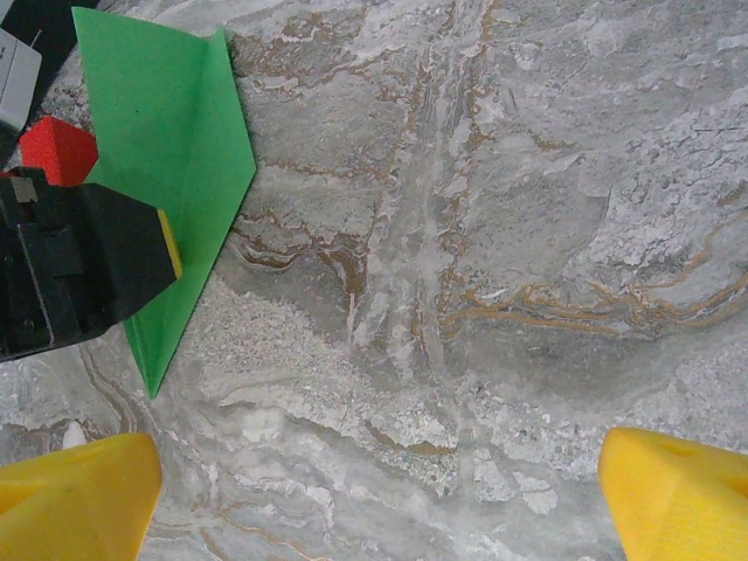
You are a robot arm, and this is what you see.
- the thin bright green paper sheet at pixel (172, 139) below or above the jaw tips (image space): above
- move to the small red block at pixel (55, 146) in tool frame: 0.189 meters left / 0.030 meters up / 0.207 meters forward
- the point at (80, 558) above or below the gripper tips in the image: below
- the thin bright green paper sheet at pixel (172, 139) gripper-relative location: 0.115 meters left / 0.035 meters up / 0.197 meters forward
